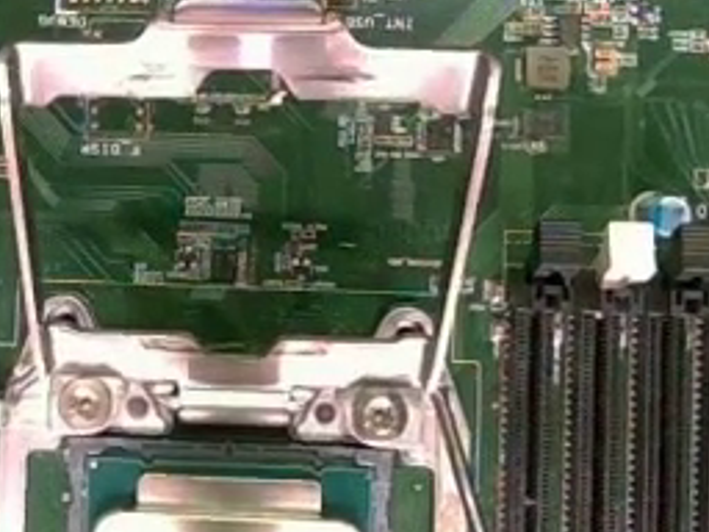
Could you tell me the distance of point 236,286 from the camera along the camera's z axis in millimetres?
179

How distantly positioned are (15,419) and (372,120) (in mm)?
76

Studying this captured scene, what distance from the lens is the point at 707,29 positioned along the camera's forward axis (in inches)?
7.39

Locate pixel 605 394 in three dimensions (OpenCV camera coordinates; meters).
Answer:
(0.039, 0.020, 0.182)

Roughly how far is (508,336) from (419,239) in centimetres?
2.1

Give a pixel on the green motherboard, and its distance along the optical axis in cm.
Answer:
(582, 6), 18.6 cm

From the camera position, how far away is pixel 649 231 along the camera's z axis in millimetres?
167

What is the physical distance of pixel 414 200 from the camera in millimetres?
182

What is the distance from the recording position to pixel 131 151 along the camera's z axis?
0.177 m

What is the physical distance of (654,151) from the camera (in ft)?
0.612

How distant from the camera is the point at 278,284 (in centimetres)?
18.0

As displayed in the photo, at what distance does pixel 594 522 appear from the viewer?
0.182 metres

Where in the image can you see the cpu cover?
(250,54)

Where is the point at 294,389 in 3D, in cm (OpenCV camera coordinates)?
(-0.9, 1.9, 16.9)

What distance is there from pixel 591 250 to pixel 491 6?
4.3 cm

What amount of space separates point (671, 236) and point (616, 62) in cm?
3.1
